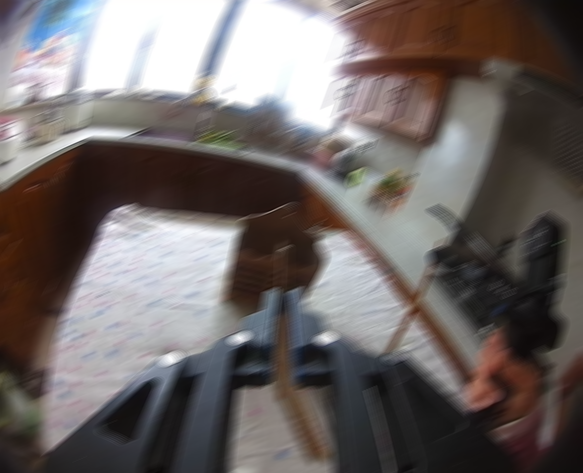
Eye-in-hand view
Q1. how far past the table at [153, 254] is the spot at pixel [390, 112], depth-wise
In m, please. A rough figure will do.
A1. ~0.61 m

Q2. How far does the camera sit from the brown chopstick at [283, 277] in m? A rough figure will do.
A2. ~0.13 m

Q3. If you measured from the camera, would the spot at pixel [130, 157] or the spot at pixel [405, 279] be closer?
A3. the spot at pixel [405, 279]

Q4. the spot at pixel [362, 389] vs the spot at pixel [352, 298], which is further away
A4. the spot at pixel [352, 298]

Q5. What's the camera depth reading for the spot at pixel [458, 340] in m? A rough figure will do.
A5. ~0.40 m

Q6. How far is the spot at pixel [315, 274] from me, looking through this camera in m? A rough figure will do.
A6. ~0.37 m

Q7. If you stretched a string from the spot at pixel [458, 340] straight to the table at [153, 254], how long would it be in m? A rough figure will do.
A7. ~0.77 m

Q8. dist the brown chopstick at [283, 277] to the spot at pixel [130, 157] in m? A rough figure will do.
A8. ~1.37 m

